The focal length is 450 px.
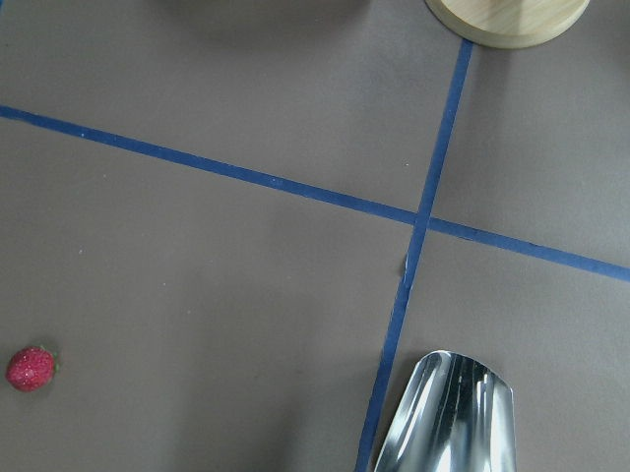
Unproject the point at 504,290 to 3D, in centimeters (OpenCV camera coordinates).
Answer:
(14.7, 4.4, 35.5)

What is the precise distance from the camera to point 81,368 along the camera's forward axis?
35.4cm

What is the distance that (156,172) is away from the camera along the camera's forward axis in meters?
0.37

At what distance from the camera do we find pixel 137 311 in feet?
1.18

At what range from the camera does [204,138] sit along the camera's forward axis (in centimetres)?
37.6

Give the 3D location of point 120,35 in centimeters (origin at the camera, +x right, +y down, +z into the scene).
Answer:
(-16.8, -17.1, 39.0)

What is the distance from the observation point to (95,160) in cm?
37.6

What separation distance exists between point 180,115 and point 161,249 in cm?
11.3

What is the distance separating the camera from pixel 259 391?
34.9cm

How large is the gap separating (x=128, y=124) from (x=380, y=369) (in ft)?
0.94

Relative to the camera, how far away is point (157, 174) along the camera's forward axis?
373 mm

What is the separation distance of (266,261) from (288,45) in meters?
0.18

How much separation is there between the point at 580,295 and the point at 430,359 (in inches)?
5.09

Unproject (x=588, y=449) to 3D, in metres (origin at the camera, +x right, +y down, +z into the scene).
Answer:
(0.203, 0.161, 0.338)

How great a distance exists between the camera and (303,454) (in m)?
0.34

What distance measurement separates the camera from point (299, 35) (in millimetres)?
386

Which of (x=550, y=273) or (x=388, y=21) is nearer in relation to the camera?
(x=550, y=273)

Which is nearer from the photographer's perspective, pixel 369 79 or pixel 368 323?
pixel 368 323

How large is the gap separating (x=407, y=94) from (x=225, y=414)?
29.3cm
